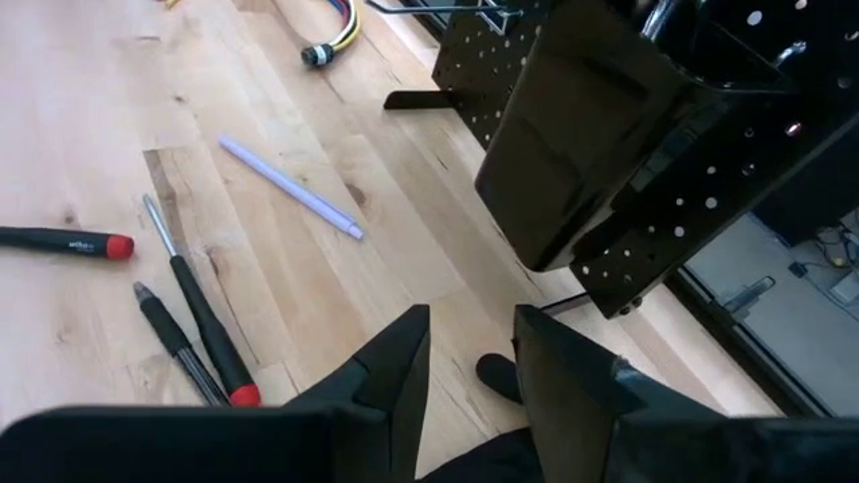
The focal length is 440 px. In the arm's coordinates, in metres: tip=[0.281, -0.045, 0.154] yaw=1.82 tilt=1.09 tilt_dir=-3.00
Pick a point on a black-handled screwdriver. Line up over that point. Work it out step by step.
Black-handled screwdriver: at (168, 330)
Going straight down, the gripper lands at: (387, 477)
Error right in the image ≈ -0.129 m
Error up in the image ≈ 0.063 m
Image right, in the arm's axes = (cos(yaw), sin(yaw)) = (cos(1.82), sin(1.82)) = (-0.247, 0.969)
Image up, in the arm's axes = (-sin(yaw), cos(yaw)) = (-0.969, -0.247)
Move = error right × image right + error up × image up = -0.129 × (-0.247, 0.969) + 0.063 × (-0.969, -0.247) = (-0.029, -0.141) m
New position = tip + move = (0.281, -0.045) + (-0.029, -0.141) = (0.252, -0.186) m
Length of the move = √((-0.029)² + (-0.141)²) = 0.144 m
Lined up to begin with (within 0.02 m)? 0.144 ≥ 0.02, so no
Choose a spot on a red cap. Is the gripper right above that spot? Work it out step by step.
Red cap: at (121, 243)
Going straight down, the gripper lands at: (387, 477)
Error right in the image ≈ -0.171 m
Error up in the image ≈ 0.111 m
Image right, in the arm's axes = (cos(yaw), sin(yaw)) = (cos(1.82), sin(1.82)) = (-0.247, 0.969)
Image up, in the arm's axes = (-sin(yaw), cos(yaw)) = (-0.969, -0.247)
Move = error right × image right + error up × image up = -0.171 × (-0.247, 0.969) + 0.111 × (-0.969, -0.247) = (-0.065, -0.193) m
New position = tip + move = (0.281, -0.045) + (-0.065, -0.193) = (0.216, -0.238) m
Length of the move = √((-0.065)² + (-0.193)²) = 0.204 m
Lined up (within 0.02 m)? 0.204 ≥ 0.02, so no
